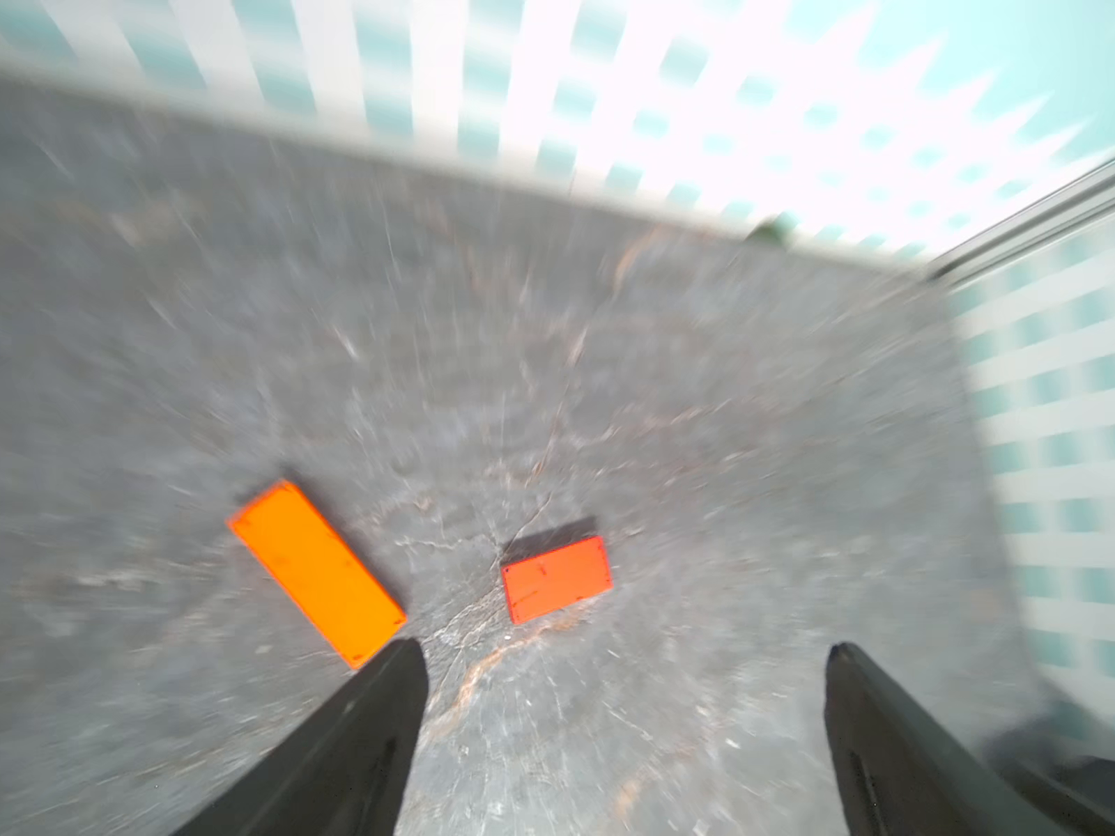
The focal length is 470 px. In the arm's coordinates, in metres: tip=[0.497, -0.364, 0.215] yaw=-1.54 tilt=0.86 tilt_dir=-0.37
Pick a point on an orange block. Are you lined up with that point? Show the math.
Orange block: pixel (290, 538)
Going straight down, the gripper lands at: (477, 599)
Gap right in the picture ≈ -0.096 m
Gap up in the picture ≈ 0.031 m
Picture right, in the arm's axes = (cos(yaw), sin(yaw)) = (cos(-1.54), sin(-1.54)) = (0.031, -1.000)
Picture up, in the arm's axes = (-sin(yaw), cos(yaw)) = (1.000, 0.031)
Move = gap right · picture right + gap up · picture up = -0.096 · (0.031, -1.000) + 0.031 · (1.000, 0.031) = (0.028, 0.097) m
New position = tip + move = (0.497, -0.364) + (0.028, 0.097) = (0.525, -0.267) m
Length of the move = √(0.028² + 0.097²) = 0.101 m
Lined up (within 0.02 m)? 0.101 ≥ 0.02, so no
